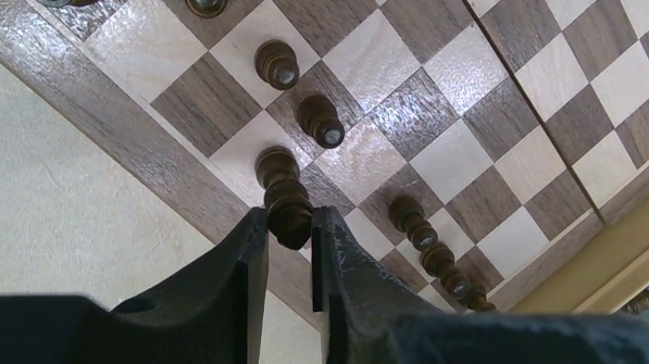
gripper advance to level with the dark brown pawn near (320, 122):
0.037 m.
